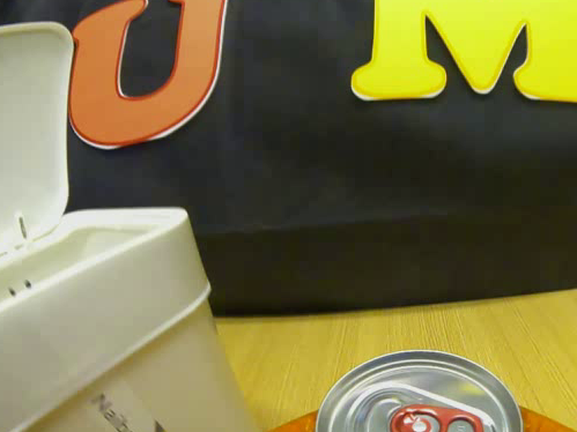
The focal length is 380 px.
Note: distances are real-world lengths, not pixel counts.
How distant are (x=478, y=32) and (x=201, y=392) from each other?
50.1 centimetres

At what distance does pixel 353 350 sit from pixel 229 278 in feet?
0.697

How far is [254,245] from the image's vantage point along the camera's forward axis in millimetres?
498

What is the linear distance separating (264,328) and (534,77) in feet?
1.820

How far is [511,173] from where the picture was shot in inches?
15.98

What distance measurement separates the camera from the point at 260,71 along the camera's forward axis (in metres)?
0.445

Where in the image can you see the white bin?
(47, 344)

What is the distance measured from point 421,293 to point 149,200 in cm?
42.3

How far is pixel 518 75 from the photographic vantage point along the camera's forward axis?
1.218ft

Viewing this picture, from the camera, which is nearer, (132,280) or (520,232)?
(132,280)

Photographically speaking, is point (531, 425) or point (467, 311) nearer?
point (531, 425)

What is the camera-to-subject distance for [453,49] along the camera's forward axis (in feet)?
1.259

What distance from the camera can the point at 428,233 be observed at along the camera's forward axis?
45.3 centimetres

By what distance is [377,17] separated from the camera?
398 mm

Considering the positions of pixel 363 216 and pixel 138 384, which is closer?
pixel 138 384

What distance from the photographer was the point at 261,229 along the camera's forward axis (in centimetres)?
48.5

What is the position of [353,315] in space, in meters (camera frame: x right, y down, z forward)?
(0.093, 0.170, 0.531)

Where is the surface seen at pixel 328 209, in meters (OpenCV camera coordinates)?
(0.051, -0.009, 0.464)
